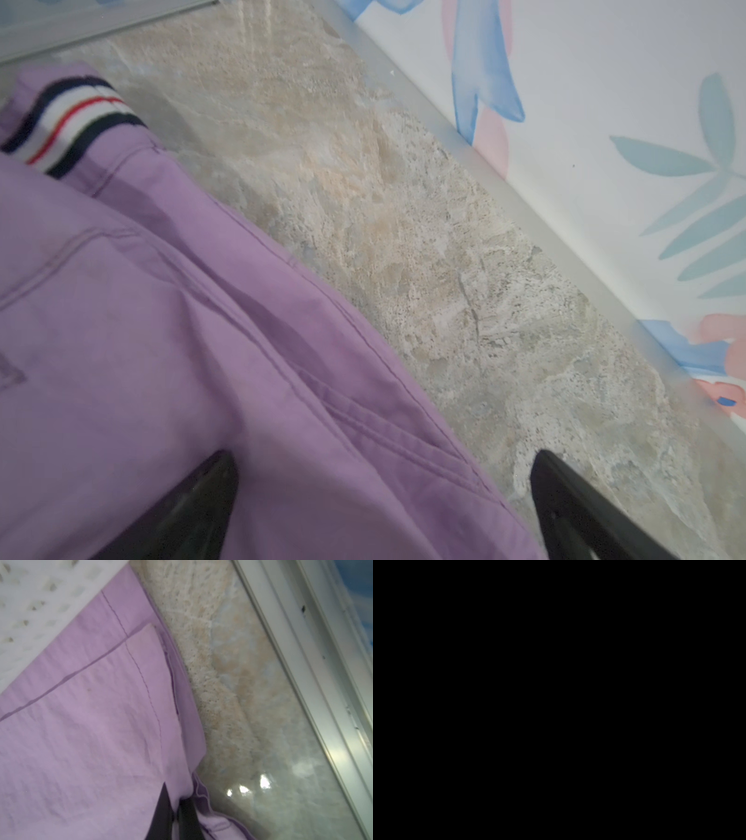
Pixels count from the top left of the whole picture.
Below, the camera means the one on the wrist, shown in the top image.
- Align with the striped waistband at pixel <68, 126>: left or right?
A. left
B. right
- A.
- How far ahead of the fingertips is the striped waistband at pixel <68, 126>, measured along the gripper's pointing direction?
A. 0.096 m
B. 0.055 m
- B.
